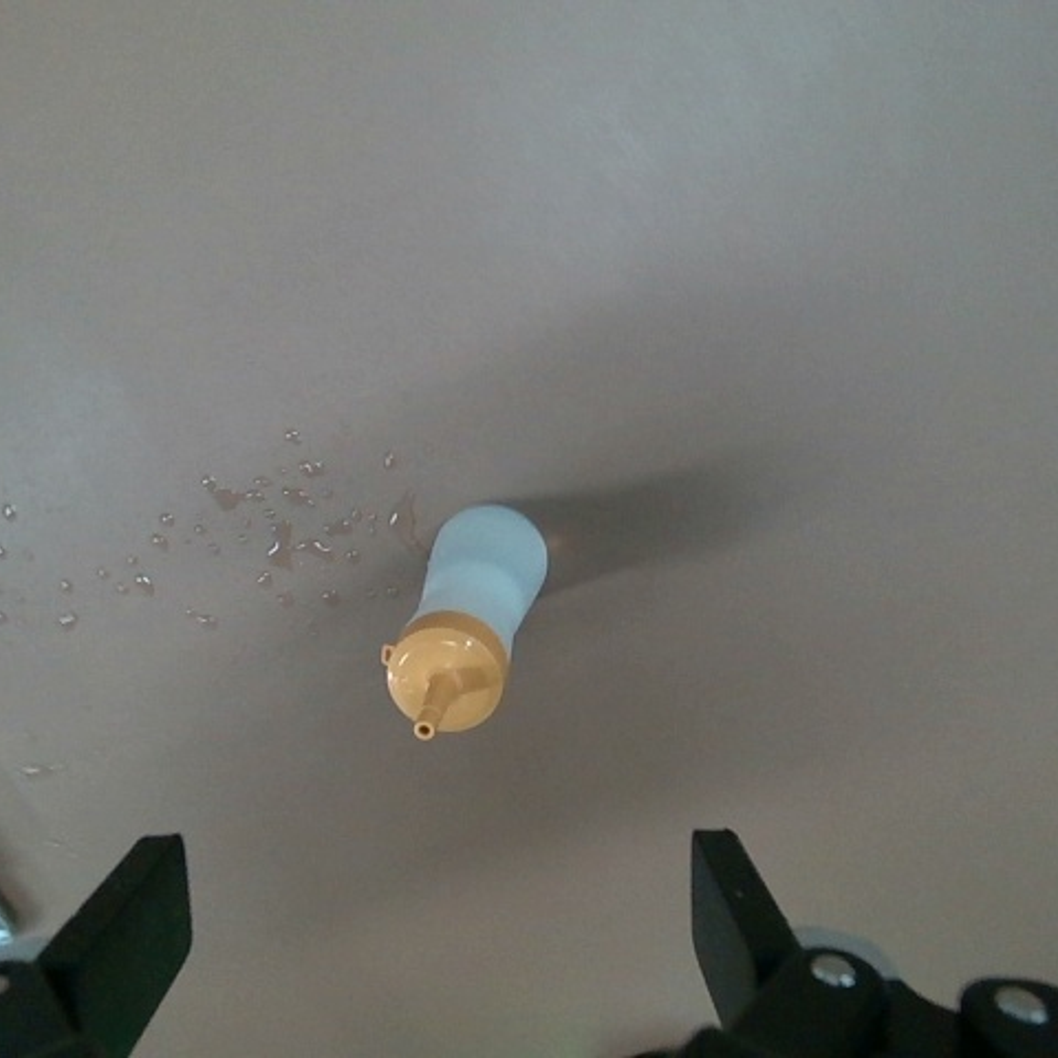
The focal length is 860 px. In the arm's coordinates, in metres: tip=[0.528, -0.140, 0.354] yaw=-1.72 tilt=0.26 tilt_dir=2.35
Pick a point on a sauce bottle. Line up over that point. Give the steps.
Sauce bottle: at (472, 618)
Where the gripper would land: (568, 442)
Offset right in the picture ≈ -0.033 m
Offset up in the picture ≈ -0.051 m
Picture right, in the arm's axes = (cos(yaw), sin(yaw)) = (cos(-1.72), sin(-1.72)) = (-0.149, -0.989)
Picture up, in the arm's axes = (-sin(yaw), cos(yaw)) = (0.989, -0.149)
Move = offset right × picture right + offset up × picture up = -0.033 × (-0.149, -0.989) + (-0.051) × (0.989, -0.149) = (-0.046, 0.040) m
New position = tip + move = (0.528, -0.140) + (-0.046, 0.040) = (0.482, -0.100) m
Distance to move = √((-0.046)² + 0.040²) = 0.061 m
Lined up to begin with (within 0.02 m)? 0.061 ≥ 0.02, so no
